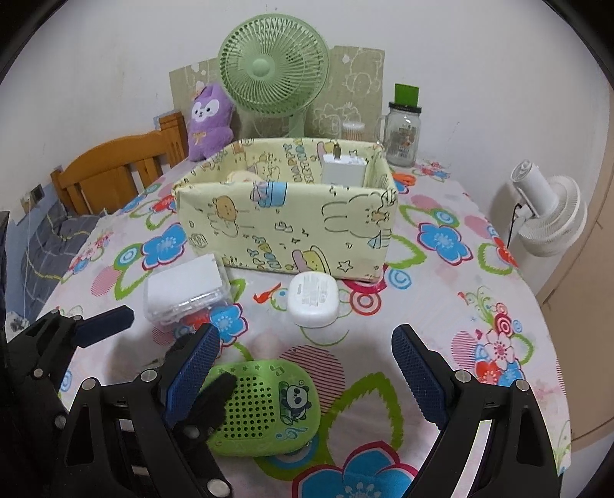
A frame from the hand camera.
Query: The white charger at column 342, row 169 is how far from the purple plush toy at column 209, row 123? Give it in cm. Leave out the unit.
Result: 43.9
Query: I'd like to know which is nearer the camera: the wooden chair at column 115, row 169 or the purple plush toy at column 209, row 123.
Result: purple plush toy
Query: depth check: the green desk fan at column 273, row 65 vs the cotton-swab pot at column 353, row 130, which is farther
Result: cotton-swab pot
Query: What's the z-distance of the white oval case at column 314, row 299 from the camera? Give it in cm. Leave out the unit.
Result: 19.0
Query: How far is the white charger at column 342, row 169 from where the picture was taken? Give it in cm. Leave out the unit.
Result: 23.2
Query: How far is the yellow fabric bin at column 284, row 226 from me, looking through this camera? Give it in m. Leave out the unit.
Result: 0.190
